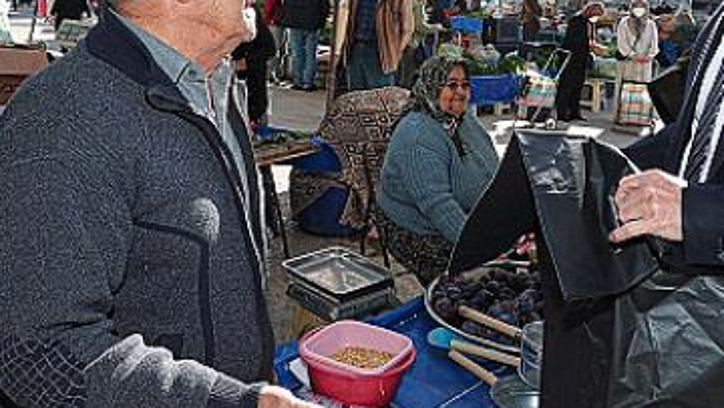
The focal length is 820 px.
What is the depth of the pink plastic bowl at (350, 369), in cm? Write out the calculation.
Edges: (298, 354), (416, 354)
Physical span ≈ 31.8 cm
Span in pixels = 416 - 298 = 118 px
Distance from the camera = focal length × physical span / span in pixels = 820 × 31.8 / 118 = 221.0 cm
